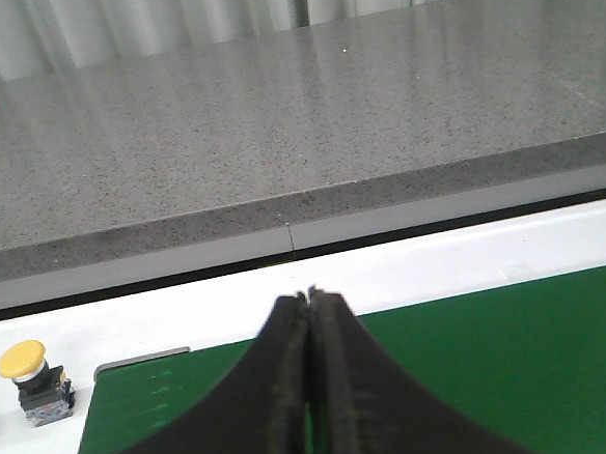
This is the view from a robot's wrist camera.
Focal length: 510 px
If I drew a straight line from the spot at [181, 207] to the belt seen at [514, 368], how long would it be? Measure in centimetres. Number only.
36.0
If I drew a straight line from the spot at [89, 41] to the spot at [515, 63], how long would it be? Measure in centimetres. Number only.
80.7
If I drew a straight line from the spot at [414, 76] to the spot at [536, 422], how long would it be? Measure in centimetres. Number only.
54.7
If I drew a straight line from the spot at [198, 190] to the spot at [228, 203], how long would it be? Measure in centimetres. Number only.
5.3
Quick one: depth of the belt seen at [514, 368]? Measure in centimetres. Number only.
36.3
Depth of the spot at [89, 41] from the viewer? Measure in centimetres. Number only.
102.8
Along the viewing direction, how far away is the spot at [536, 422]? Measure in centimetres. Number only.
33.0
